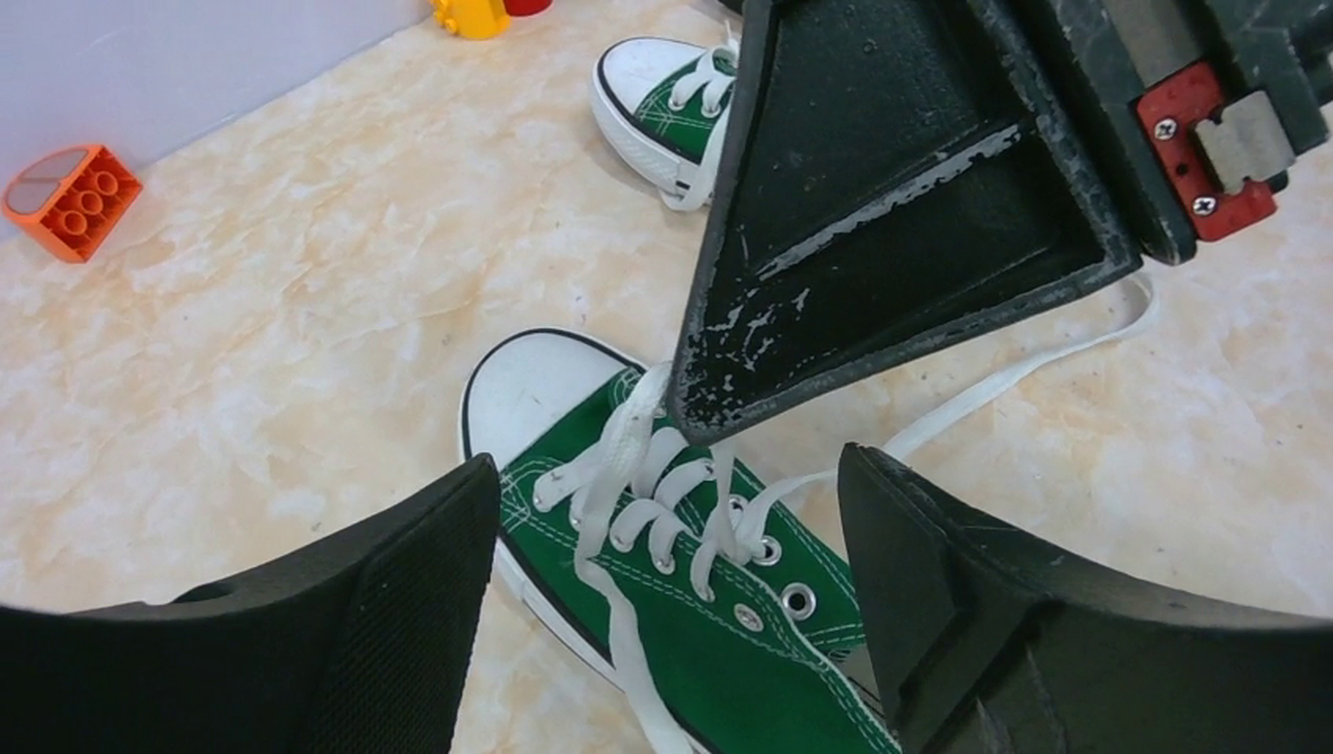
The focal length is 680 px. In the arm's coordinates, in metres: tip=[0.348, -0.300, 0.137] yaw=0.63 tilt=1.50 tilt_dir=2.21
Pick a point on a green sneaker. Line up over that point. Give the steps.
Green sneaker: at (692, 592)
Where the gripper would land: (677, 465)
Offset right in the image ≈ -0.002 m
Offset up in the image ≈ -0.005 m
Image right, in the arm's axes = (cos(yaw), sin(yaw)) = (cos(0.63), sin(0.63)) = (0.808, 0.589)
Image up, in the arm's axes = (-sin(yaw), cos(yaw)) = (-0.589, 0.808)
Move = offset right · image right + offset up · image up = -0.002 · (0.808, 0.589) + (-0.005) · (-0.589, 0.808) = (0.001, -0.005) m
Goal = tip + move = (0.348, -0.300) + (0.001, -0.005) = (0.349, -0.305) m
Distance to move = √(0.001² + (-0.005)²) = 0.005 m
Already lined up (within 0.02 m)? 0.005 < 0.02, so yes
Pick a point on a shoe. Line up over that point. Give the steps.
Shoe: at (664, 79)
Where the gripper would land: (677, 465)
Offset right in the image ≈ -0.015 m
Offset up in the image ≈ 0.266 m
Image right, in the arm's axes = (cos(yaw), sin(yaw)) = (cos(0.63), sin(0.63)) = (0.808, 0.589)
Image up, in the arm's axes = (-sin(yaw), cos(yaw)) = (-0.589, 0.808)
Move = offset right · image right + offset up · image up = -0.015 · (0.808, 0.589) + 0.266 · (-0.589, 0.808) = (-0.169, 0.206) m
Goal = tip + move = (0.348, -0.300) + (-0.169, 0.206) = (0.179, -0.094) m
Distance to move = √((-0.169)² + 0.206²) = 0.266 m
Already lined up (within 0.02 m)? 0.266 ≥ 0.02, so no
